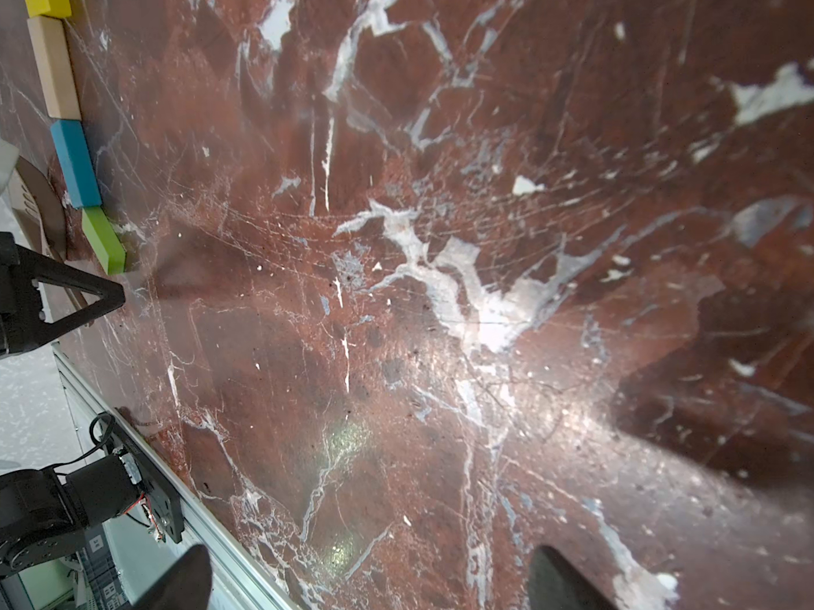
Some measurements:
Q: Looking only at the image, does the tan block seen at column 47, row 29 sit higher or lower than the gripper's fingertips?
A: higher
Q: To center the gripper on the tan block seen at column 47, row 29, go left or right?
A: left
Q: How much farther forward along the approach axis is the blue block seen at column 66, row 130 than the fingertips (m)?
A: 0.273 m
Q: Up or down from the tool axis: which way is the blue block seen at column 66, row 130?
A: up
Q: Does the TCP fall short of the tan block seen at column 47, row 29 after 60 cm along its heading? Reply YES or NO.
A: NO
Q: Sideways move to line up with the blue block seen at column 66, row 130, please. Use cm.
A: 23.7 cm to the left
